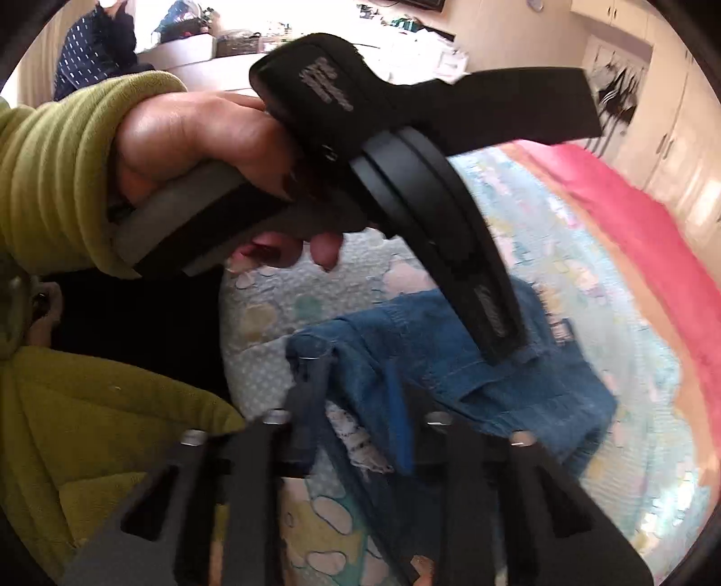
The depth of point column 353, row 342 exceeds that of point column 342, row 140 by 9.0 centimeters.
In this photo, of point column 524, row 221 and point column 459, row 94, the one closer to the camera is point column 459, row 94.
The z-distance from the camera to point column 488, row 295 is 7.9 centimeters.
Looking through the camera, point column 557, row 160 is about 56.3 centimeters away.
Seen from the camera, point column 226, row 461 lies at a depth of 6.5 centimeters.
